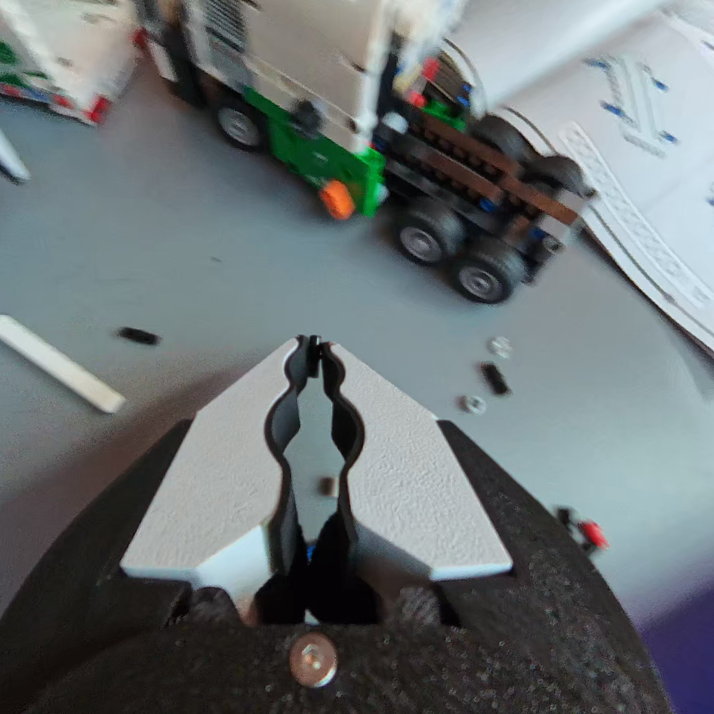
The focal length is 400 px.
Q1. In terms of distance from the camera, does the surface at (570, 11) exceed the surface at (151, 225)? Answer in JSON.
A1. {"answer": true}

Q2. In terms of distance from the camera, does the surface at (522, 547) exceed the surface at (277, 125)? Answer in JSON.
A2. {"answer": false}

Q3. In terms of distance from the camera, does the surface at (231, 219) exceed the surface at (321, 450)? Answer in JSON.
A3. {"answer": true}

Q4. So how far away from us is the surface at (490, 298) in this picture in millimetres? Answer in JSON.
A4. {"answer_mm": 191}

